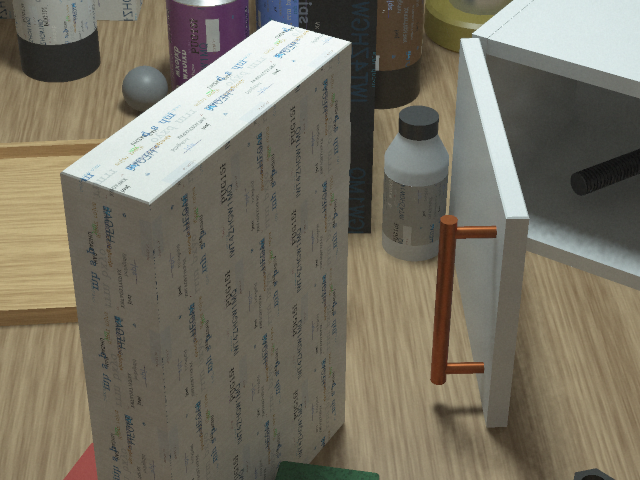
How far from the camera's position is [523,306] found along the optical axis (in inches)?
41.38

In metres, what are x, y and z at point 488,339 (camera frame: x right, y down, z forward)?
(0.111, 0.065, 0.921)

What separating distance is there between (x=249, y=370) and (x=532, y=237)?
378mm

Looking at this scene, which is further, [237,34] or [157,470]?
[237,34]

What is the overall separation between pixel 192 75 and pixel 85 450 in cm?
44.9

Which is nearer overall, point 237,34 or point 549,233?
point 549,233

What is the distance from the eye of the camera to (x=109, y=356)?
725 mm

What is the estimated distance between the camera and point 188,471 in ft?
2.514

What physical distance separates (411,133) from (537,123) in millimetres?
179

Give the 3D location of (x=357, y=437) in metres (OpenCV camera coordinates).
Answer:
(0.025, 0.131, 0.935)

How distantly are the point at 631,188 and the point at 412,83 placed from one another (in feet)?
0.782

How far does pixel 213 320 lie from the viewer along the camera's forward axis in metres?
0.739

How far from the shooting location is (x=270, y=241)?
2.522 feet

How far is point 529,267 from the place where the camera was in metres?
1.091

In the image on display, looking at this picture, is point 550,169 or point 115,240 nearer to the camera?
point 115,240

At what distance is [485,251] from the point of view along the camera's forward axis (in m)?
0.928

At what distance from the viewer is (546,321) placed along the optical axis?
3.401 ft
